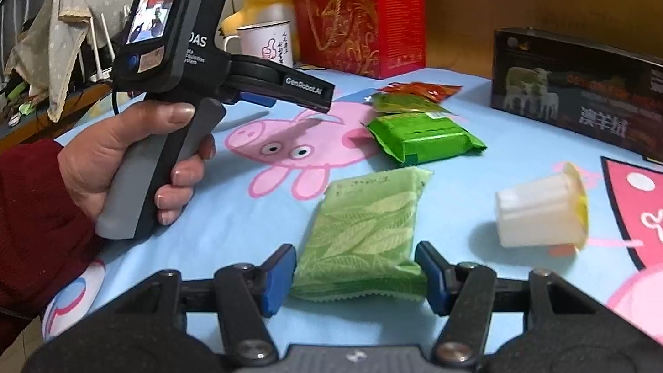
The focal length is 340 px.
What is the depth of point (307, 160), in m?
0.28
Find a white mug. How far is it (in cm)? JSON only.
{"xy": [264, 40], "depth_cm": 50.6}
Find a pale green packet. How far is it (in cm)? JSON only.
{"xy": [358, 247], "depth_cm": 13.7}
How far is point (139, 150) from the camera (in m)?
0.19
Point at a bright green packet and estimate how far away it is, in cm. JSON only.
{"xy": [416, 138], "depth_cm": 24.8}
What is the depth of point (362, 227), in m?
0.15
